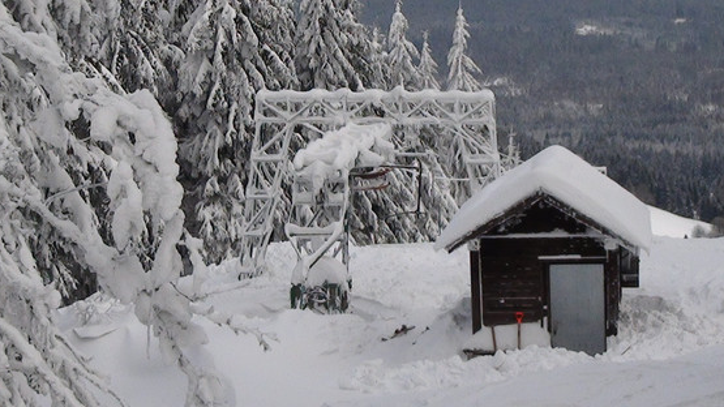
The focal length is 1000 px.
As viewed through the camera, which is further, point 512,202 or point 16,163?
point 512,202

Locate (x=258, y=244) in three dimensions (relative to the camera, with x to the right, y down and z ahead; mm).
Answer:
(-2428, 964, 23879)

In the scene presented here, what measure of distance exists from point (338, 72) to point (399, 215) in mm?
5410

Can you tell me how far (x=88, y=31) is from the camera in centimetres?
1228

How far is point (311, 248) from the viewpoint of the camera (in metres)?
23.9

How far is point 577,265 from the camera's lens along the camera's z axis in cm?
1882

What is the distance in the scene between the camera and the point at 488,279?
62.1 ft

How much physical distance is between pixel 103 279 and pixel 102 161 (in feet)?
9.13

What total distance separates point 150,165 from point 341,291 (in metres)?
16.1

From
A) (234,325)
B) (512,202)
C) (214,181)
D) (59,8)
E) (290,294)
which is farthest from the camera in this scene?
(214,181)

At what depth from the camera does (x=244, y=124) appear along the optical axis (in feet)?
97.6

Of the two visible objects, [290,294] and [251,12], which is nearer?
[290,294]

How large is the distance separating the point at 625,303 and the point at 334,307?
619 cm

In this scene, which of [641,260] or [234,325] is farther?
[641,260]

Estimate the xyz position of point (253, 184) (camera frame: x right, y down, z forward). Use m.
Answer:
(-2.61, -0.47, 24.30)

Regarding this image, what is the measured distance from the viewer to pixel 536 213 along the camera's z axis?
1859 centimetres

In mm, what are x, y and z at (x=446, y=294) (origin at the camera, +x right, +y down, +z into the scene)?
(1909, 2031, 22429)

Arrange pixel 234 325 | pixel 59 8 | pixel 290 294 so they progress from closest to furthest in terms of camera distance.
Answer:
1. pixel 234 325
2. pixel 59 8
3. pixel 290 294

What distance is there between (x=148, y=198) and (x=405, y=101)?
62.3ft

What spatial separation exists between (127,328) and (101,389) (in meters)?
13.2

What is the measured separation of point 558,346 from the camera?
19.1m

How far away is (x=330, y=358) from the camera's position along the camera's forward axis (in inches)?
716

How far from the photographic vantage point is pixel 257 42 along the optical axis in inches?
1179
